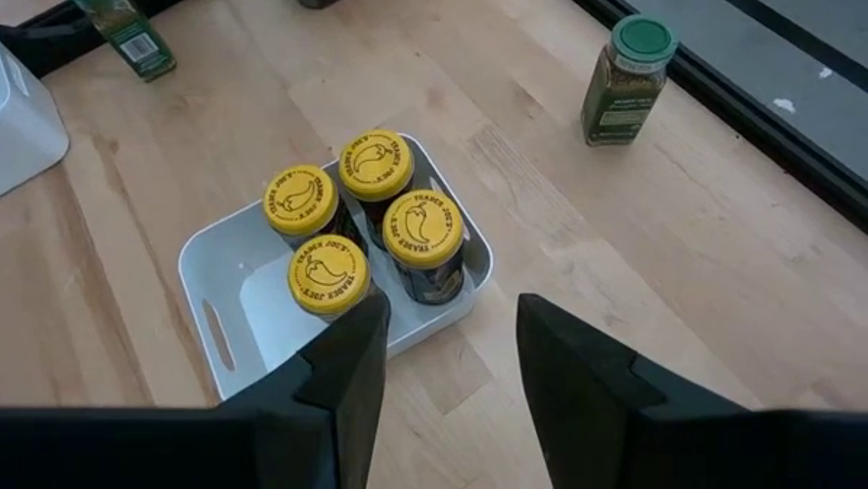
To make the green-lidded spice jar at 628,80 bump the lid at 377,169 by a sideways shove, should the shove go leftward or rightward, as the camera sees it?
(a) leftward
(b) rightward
(a) leftward
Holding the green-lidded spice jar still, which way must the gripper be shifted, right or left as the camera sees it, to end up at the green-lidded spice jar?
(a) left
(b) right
(b) right
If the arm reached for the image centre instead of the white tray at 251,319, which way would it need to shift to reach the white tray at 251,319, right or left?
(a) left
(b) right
(a) left
